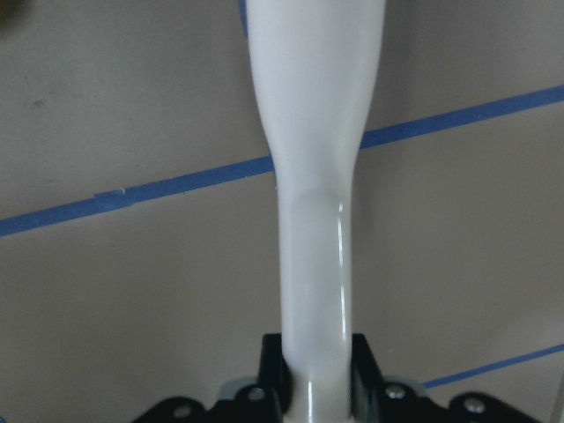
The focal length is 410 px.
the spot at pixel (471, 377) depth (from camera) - 36 cm
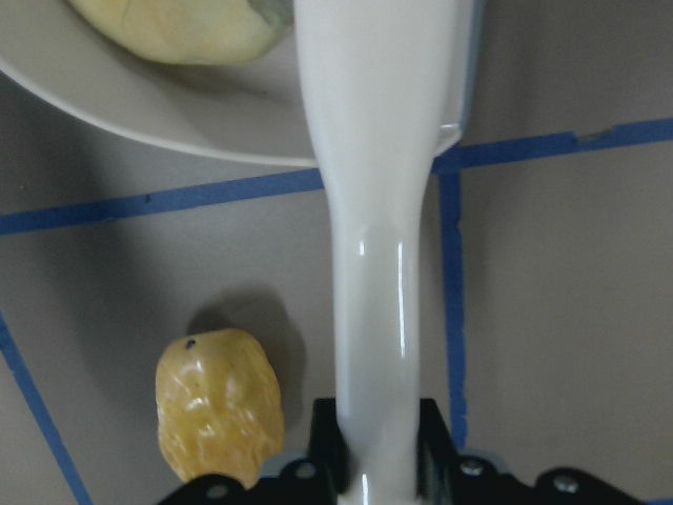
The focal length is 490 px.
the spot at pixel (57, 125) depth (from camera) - 21 cm
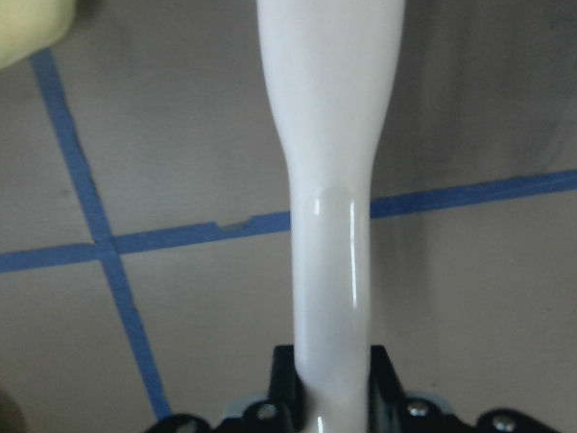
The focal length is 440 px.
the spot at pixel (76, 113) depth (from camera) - 19 cm
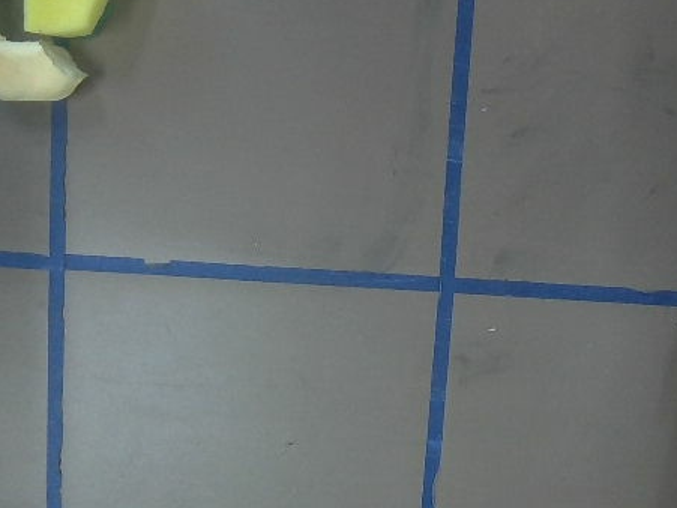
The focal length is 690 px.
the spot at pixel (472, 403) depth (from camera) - 44 cm
